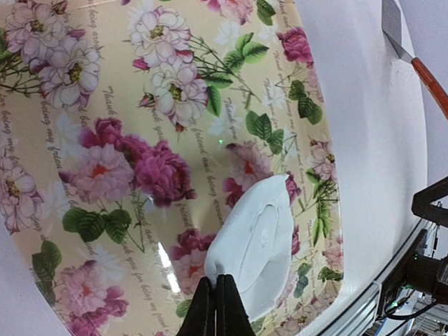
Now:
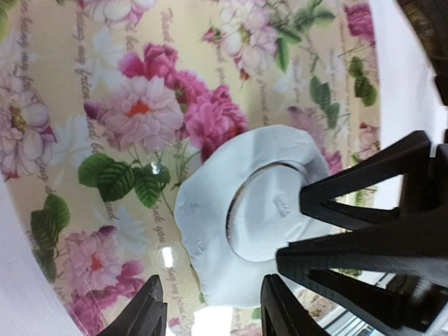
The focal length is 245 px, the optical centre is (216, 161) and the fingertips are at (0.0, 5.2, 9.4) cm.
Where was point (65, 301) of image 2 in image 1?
[65, 320]
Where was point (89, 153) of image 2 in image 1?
[68, 208]
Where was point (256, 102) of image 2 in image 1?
[194, 148]
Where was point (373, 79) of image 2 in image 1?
[315, 98]
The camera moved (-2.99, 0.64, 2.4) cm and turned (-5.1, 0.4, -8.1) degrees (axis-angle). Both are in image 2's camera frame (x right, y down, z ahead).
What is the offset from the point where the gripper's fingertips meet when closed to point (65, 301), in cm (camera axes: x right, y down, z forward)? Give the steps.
Same point in image 1: (65, 320)
Lens distortion: too large to triangulate
Depth by eye ~ 7.7 cm
Right of the camera ~ -6.3 cm
Down from the camera ~ 5.8 cm
From the fingertips = (right, down, depth) - fingertips = (-6.3, 5.8, 7.7) - (0.0, 5.2, 9.4) = (-6.3, 0.6, -1.7) cm
Between the fingers? no
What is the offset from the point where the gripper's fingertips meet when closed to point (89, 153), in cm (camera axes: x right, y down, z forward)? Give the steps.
Same point in image 1: (68, 208)
Lens distortion: too large to triangulate
Depth by eye ~ 8.4 cm
Right of the camera ~ -4.8 cm
Down from the camera ~ -0.3 cm
From the fingertips = (right, down, depth) - fingertips = (-4.8, -0.3, 8.4) - (0.0, 5.2, 9.4) = (-4.8, -5.5, -1.0) cm
Between the fingers? no
